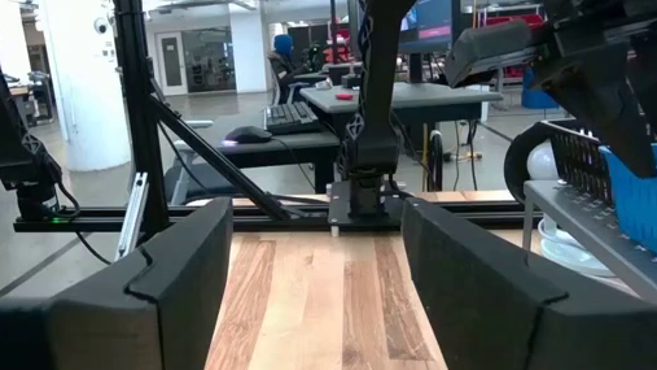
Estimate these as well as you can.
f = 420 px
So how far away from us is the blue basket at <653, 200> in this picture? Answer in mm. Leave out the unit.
222
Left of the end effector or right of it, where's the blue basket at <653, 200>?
right
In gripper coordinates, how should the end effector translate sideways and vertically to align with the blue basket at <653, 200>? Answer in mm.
190 to the right, then 52 down
